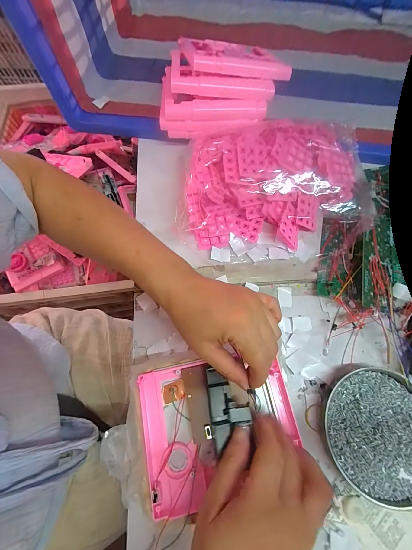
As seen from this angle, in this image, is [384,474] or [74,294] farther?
[74,294]

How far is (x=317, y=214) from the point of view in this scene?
37.5 cm

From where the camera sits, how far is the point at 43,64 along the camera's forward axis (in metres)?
0.352

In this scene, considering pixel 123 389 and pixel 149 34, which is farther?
pixel 149 34

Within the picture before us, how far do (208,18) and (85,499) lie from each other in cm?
94.9

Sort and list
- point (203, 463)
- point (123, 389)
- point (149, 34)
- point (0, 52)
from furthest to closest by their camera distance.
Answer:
1. point (0, 52)
2. point (149, 34)
3. point (123, 389)
4. point (203, 463)

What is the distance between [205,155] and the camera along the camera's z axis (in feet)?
1.159

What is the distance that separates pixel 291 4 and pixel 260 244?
0.606 meters

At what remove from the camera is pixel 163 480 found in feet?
0.808

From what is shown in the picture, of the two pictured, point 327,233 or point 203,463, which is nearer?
point 203,463

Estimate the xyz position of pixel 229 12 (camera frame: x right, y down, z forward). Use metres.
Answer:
(0.054, -0.617, 0.559)

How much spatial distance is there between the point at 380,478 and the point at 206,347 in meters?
0.251

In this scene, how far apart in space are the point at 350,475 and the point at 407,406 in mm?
110

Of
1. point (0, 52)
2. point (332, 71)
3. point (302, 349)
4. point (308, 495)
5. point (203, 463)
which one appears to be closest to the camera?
point (308, 495)

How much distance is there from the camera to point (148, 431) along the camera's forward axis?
0.270 m

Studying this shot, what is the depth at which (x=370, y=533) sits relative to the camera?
25.9cm

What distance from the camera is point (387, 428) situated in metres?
0.283

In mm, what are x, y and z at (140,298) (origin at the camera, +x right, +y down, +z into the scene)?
(-94, 34, 342)

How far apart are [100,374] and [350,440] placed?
0.343m

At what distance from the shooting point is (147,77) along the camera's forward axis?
1.512 ft

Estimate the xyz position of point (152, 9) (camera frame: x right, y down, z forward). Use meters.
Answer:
(-0.127, -0.635, 0.570)

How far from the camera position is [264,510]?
0.164 metres

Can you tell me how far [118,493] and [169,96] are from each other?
1.948 feet
